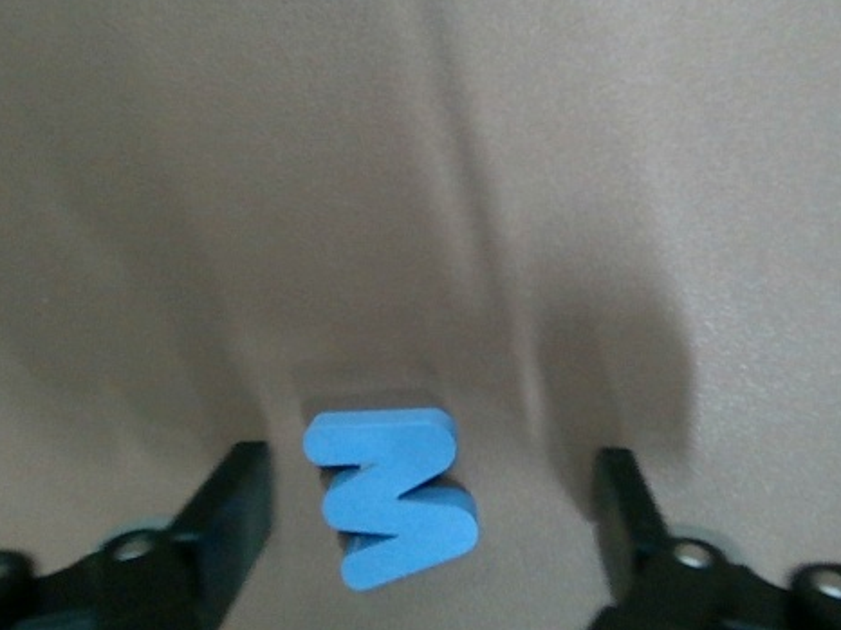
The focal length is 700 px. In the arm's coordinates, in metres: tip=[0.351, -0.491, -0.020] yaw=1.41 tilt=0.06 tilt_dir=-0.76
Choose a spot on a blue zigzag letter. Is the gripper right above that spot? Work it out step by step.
Blue zigzag letter: at (392, 497)
Going straight down, the gripper lands at: (434, 494)
Gap right in the image ≈ -0.007 m
Gap up in the image ≈ 0.010 m
Image right, in the arm's axes = (cos(yaw), sin(yaw)) = (cos(1.41), sin(1.41)) = (0.160, 0.987)
Image up, in the arm's axes = (-sin(yaw), cos(yaw)) = (-0.987, 0.160)
Move = gap right · image right + gap up · image up = -0.007 · (0.160, 0.987) + 0.010 · (-0.987, 0.160) = (-0.011, -0.005) m
Goal = tip + move = (0.351, -0.491) + (-0.011, -0.005) = (0.340, -0.496) m
Distance to move = √((-0.011)² + (-0.005)²) = 0.012 m
Lined up (within 0.02 m)? 0.012 < 0.02, so yes
